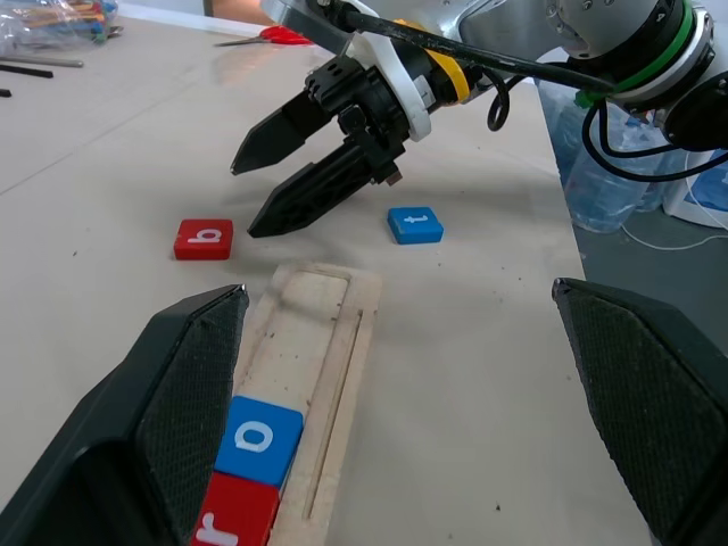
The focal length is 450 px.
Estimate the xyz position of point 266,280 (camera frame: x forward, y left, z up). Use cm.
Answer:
(25.2, 5.5, -0.4)

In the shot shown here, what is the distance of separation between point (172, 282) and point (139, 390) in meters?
0.195

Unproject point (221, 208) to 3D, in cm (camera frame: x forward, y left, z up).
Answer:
(30.1, 9.7, 4.3)

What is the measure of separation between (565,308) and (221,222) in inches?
8.91

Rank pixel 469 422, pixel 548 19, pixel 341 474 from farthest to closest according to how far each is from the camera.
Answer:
1. pixel 548 19
2. pixel 469 422
3. pixel 341 474

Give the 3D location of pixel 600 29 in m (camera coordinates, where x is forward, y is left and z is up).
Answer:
(0.246, -0.131, 0.136)

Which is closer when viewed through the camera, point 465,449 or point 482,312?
point 465,449

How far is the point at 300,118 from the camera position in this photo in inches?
11.04

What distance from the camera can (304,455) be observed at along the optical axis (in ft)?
0.558

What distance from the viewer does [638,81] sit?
271mm

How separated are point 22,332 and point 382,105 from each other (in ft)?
0.686

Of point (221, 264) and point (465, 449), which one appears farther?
point (221, 264)

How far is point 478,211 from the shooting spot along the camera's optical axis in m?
0.338

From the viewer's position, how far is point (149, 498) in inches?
2.41

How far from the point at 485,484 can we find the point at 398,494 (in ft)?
0.115

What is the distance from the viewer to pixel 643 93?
279mm

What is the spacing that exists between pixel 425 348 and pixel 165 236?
0.561 ft

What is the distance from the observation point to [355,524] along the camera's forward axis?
0.518ft

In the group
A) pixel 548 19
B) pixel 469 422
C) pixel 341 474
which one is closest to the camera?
pixel 341 474

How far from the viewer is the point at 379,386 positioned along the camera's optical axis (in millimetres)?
206

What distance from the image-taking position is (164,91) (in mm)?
452

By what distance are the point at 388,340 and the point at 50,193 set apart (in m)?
0.248

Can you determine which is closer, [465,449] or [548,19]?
[465,449]
